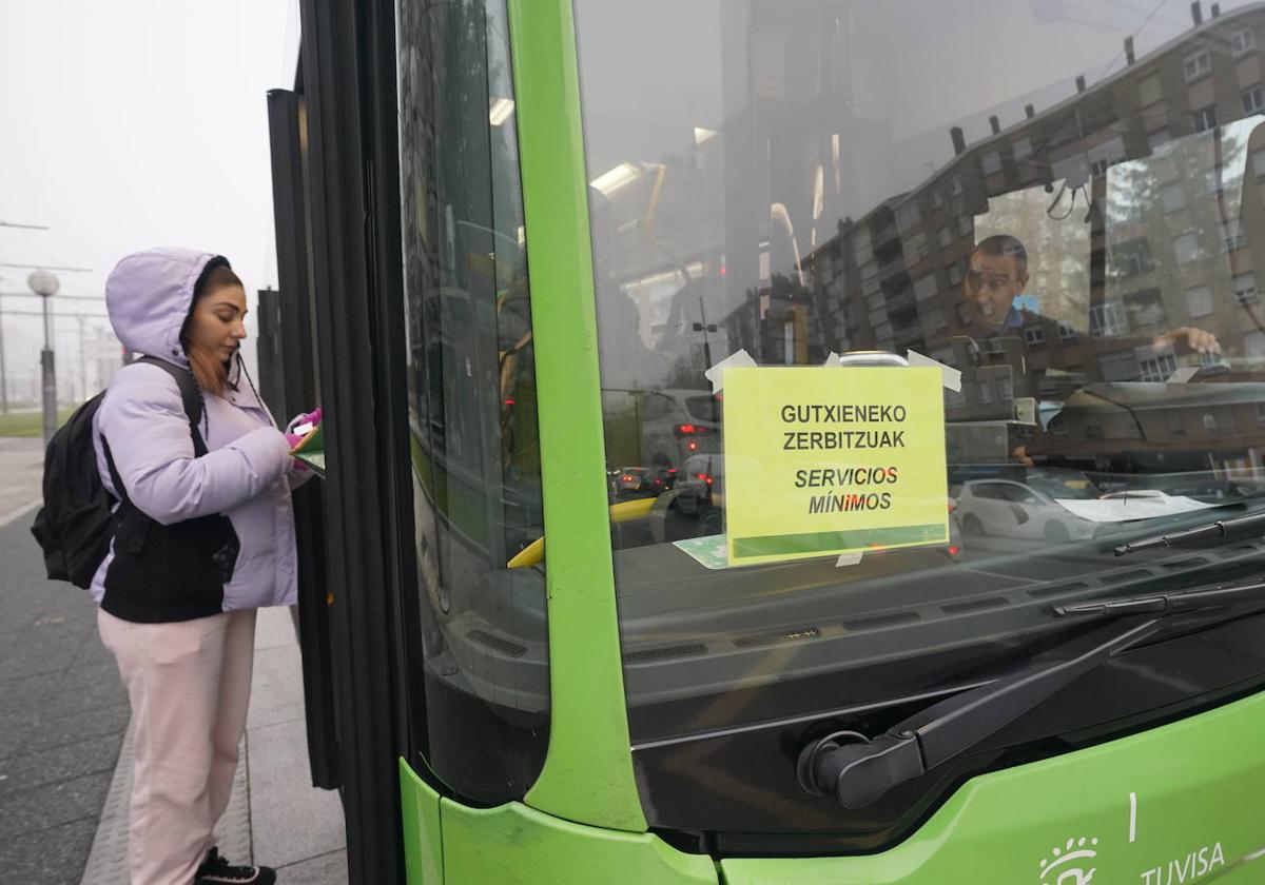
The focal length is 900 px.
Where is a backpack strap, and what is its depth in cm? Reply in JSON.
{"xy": [190, 411], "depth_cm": 239.3}
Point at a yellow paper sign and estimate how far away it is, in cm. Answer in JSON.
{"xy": [833, 460], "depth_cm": 146.9}
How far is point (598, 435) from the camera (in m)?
1.358
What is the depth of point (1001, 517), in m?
1.654
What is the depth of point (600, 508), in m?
1.360
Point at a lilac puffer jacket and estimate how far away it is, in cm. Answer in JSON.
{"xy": [169, 441], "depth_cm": 227.1}
